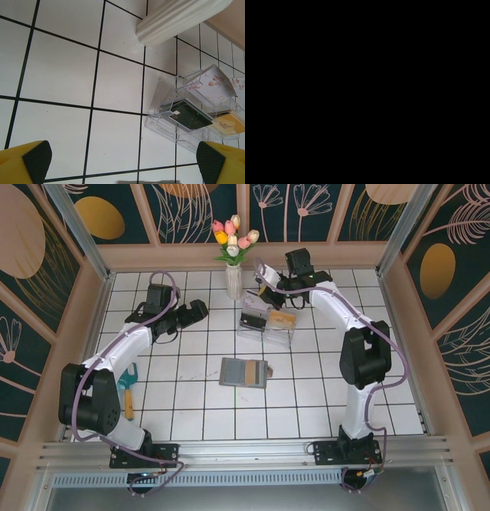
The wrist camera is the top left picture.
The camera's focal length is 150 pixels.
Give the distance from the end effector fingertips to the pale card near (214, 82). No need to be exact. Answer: 22 centimeters
